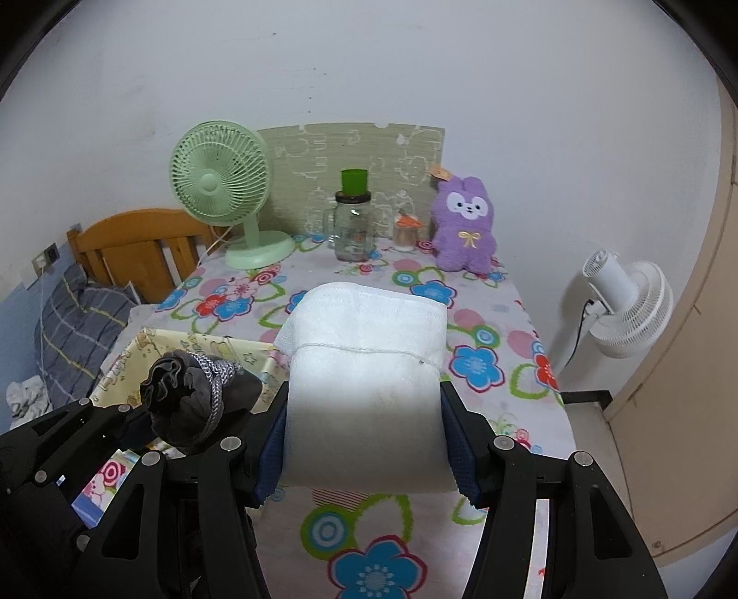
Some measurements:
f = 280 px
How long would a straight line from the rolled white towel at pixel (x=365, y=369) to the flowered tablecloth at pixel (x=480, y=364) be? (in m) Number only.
0.306
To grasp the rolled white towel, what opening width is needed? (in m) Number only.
0.056
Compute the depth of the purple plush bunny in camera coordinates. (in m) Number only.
0.518
